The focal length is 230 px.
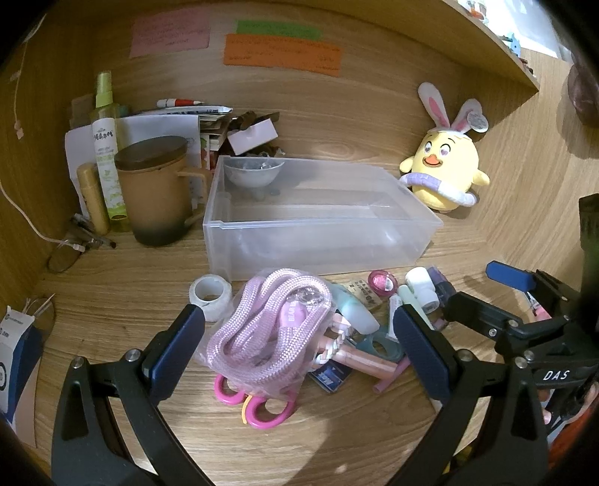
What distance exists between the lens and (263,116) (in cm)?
32.0

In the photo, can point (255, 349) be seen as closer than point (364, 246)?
Yes

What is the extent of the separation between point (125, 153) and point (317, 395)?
30.0cm

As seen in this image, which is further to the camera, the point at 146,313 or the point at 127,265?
the point at 127,265

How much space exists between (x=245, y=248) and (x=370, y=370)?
14.4 cm

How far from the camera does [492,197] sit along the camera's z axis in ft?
1.15

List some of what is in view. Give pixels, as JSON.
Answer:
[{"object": "rope", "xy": [262, 329]}]

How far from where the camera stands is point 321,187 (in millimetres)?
349

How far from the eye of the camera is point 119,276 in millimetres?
198

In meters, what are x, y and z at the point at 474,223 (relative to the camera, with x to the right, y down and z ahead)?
(0.395, -0.040, 0.409)

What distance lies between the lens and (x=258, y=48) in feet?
0.92

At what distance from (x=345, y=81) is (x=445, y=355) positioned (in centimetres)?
44.3

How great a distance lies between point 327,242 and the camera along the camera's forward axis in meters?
0.21

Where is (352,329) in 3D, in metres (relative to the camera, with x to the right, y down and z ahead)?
(0.043, 0.072, 0.173)

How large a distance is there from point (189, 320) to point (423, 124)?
560 millimetres

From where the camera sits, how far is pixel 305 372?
140mm

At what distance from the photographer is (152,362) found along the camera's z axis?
6.0 cm

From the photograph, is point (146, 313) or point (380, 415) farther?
point (146, 313)
